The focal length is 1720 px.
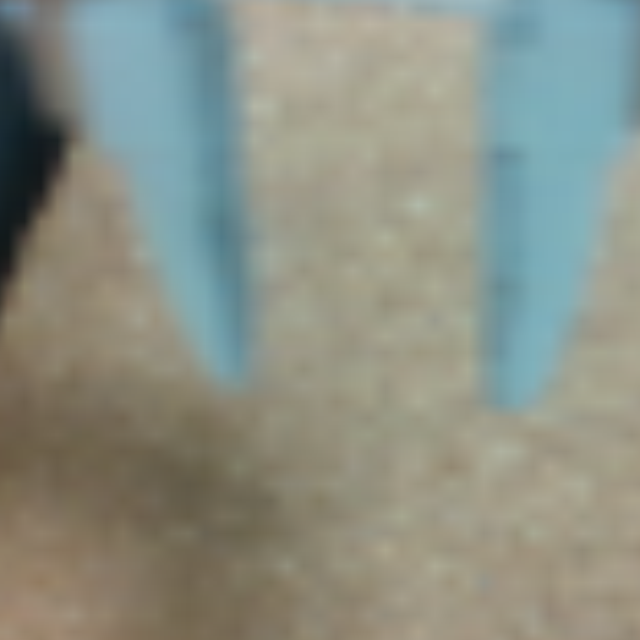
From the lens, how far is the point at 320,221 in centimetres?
42.7

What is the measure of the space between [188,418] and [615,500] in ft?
0.323

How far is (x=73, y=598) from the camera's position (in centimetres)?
37.7

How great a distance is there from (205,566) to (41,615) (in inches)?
1.42

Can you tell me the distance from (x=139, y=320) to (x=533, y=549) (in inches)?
4.31

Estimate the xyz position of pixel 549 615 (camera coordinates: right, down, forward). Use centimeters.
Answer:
(4.9, 6.3, 36.6)

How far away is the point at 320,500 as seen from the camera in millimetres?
383

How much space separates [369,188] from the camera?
1.420ft

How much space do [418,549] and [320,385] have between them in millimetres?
47

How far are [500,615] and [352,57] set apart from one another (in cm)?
16.8

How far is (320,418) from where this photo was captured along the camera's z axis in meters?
0.394

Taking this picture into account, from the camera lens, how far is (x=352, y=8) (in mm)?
474

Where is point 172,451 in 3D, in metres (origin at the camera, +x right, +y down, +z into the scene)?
(-0.033, 0.030, 0.393)

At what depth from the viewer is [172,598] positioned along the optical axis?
37.4cm

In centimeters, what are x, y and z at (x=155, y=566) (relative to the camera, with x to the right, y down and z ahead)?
(-3.5, 5.4, 37.9)

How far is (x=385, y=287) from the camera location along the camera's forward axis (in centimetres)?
41.4

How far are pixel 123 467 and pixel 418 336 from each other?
0.075m

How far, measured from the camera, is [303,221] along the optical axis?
1.401 ft
